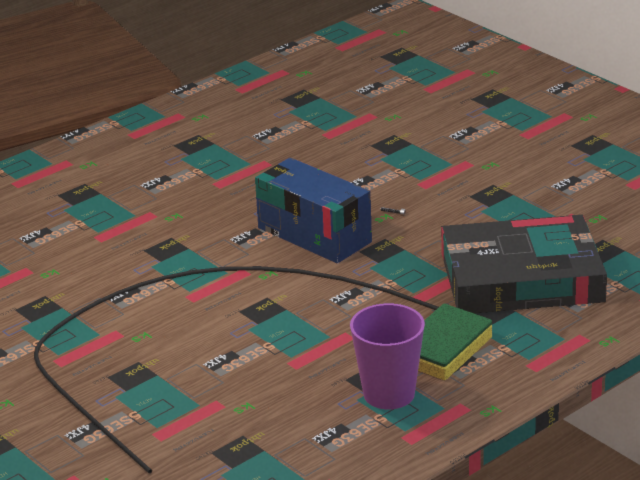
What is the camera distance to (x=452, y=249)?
2.32 metres

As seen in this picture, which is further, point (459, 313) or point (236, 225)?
point (236, 225)

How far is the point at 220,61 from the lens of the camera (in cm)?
431.0

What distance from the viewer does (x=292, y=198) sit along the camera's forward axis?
2388 millimetres

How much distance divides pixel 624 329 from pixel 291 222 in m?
0.44

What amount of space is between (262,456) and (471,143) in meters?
0.72

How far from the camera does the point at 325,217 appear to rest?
7.740 ft

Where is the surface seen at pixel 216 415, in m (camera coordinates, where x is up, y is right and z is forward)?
(-0.193, -0.114, 2.128)

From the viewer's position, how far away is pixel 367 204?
2.39m

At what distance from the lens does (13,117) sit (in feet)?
10.28

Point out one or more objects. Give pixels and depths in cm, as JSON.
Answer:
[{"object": "sponge", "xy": [451, 340], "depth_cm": 218.9}]

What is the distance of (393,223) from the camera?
245.8cm

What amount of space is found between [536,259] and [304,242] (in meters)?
0.30

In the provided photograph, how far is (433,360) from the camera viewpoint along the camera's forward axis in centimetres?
215.9

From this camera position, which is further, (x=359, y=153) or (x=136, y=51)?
(x=136, y=51)

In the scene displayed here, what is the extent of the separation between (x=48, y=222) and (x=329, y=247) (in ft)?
1.25

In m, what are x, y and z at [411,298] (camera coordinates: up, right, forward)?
(-0.070, 0.109, 2.301)
